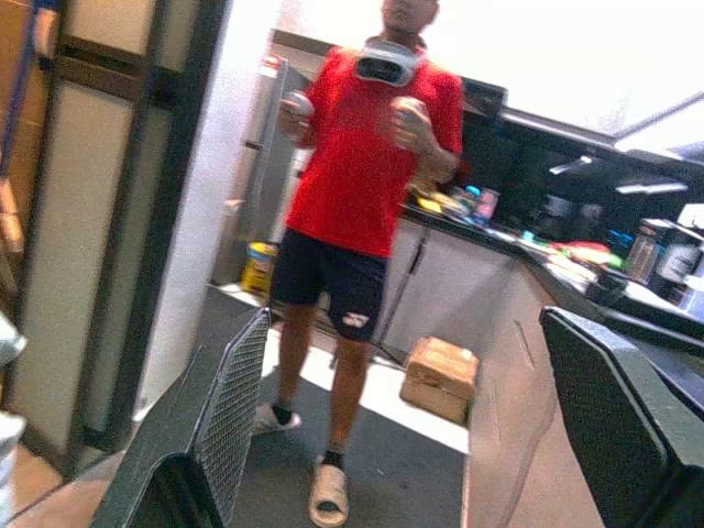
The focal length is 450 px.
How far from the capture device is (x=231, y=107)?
1091 mm

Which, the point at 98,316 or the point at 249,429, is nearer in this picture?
the point at 249,429

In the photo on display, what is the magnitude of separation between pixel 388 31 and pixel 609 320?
0.872 m

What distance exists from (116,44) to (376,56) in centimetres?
57.9

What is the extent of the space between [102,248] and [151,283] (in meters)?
0.140

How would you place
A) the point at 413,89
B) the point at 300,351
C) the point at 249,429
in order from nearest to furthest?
1. the point at 249,429
2. the point at 413,89
3. the point at 300,351

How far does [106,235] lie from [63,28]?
435 millimetres

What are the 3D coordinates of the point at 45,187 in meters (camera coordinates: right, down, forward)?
(-0.676, -0.162, 0.974)

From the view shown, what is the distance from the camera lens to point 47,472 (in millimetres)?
1026

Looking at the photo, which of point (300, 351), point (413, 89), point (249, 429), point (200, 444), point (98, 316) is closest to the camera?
point (200, 444)

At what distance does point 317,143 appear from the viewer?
122.3 cm

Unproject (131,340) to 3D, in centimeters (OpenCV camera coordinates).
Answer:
(-52.9, 18.8, 105.9)

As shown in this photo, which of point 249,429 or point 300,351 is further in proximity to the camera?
point 300,351

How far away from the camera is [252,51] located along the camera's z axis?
3.591 ft

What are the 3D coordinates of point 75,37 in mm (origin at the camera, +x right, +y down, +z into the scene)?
(-572, -459, 911)

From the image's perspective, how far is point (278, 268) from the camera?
1299mm

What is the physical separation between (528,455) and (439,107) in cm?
86.6

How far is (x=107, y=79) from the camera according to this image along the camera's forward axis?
90.0 cm

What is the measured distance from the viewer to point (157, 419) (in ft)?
0.239

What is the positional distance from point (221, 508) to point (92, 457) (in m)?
1.271

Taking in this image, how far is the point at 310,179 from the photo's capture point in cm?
122.1

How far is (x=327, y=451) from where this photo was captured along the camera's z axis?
1268 mm

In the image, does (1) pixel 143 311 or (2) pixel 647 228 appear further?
(2) pixel 647 228
